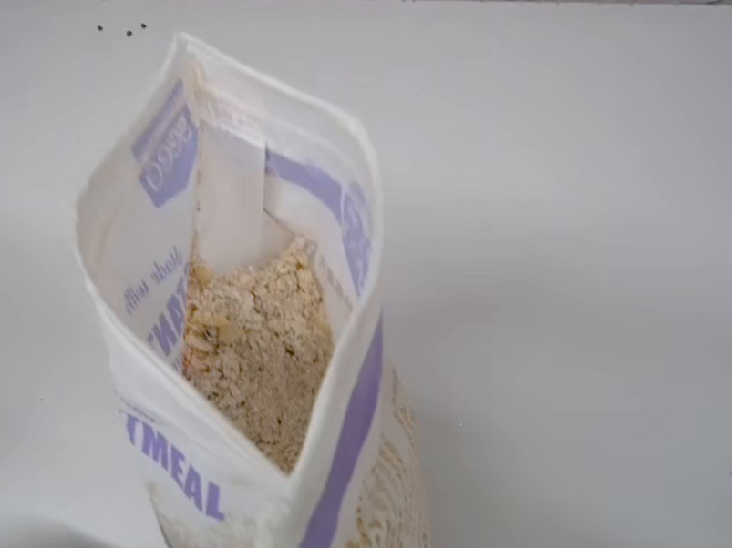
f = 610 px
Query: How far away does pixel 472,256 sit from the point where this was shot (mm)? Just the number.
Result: 392
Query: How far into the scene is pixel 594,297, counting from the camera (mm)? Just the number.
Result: 369
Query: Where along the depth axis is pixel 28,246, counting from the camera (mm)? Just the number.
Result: 416
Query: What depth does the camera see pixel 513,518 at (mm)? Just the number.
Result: 291
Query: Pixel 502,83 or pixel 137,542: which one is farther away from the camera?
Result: pixel 502,83
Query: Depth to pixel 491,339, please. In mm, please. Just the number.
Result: 353
